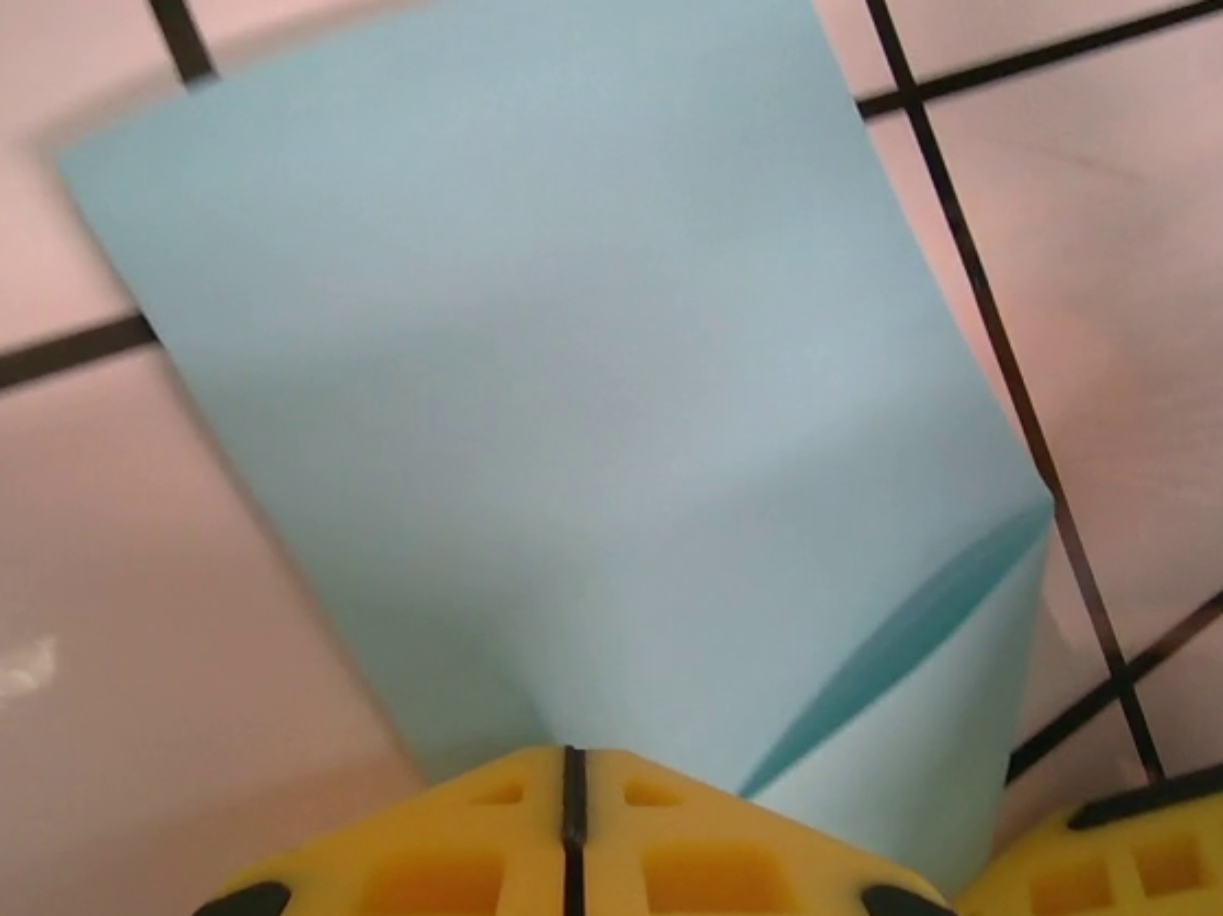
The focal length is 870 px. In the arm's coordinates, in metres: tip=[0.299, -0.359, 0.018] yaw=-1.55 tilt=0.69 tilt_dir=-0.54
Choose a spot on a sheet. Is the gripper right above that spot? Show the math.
Sheet: at (568, 360)
Spot straight below the gripper: (539, 769)
Offset right in the picture ≈ 0.004 m
Offset up in the picture ≈ 0.050 m
Picture right, in the arm's axes = (cos(yaw), sin(yaw)) = (cos(-1.55), sin(-1.55)) = (0.021, -1.000)
Picture up, in the arm's axes = (-sin(yaw), cos(yaw)) = (1.000, 0.021)
Move = offset right × picture right + offset up × picture up = 0.004 × (0.021, -1.000) + 0.050 × (1.000, 0.021) = (0.050, -0.003) m
Goal = tip + move = (0.299, -0.359) + (0.050, -0.003) = (0.349, -0.362) m
Distance to move = √(0.050² + (-0.003)²) = 0.050 m
Lined up (within 0.02 m)? 0.050 ≥ 0.02, so no
